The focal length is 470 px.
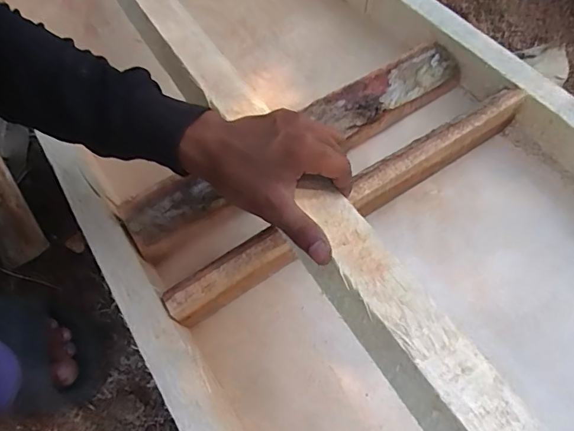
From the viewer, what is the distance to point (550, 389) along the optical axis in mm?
415

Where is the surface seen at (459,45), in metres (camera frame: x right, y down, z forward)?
(0.204, -0.201, 0.552)

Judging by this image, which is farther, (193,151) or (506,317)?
(506,317)

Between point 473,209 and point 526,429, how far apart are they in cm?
25.7

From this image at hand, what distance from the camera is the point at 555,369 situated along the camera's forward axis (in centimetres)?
42.2

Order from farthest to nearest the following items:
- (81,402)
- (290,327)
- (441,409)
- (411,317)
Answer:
(81,402) → (290,327) → (411,317) → (441,409)

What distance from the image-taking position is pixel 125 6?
1.927 ft

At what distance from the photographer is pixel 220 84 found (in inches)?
18.81

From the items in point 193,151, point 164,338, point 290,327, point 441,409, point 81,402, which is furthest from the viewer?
point 81,402

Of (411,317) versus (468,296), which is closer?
(411,317)

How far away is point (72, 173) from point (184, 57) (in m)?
0.175

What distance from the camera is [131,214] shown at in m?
0.471

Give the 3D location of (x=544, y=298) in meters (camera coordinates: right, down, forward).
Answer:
(0.247, 0.079, 0.448)

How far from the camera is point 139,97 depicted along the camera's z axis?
38.8 centimetres

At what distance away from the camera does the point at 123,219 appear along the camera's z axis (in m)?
0.468

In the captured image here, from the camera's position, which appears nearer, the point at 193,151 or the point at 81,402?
the point at 193,151

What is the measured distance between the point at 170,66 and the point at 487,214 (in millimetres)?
379

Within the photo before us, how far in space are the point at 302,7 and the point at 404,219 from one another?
0.369 meters

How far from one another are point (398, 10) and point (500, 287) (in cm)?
37.2

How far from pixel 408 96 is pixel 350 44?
5.30 inches

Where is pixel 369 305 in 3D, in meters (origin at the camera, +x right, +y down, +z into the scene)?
(0.058, 0.063, 0.326)

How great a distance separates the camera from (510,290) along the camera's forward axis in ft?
1.489

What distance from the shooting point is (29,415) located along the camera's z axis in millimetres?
499
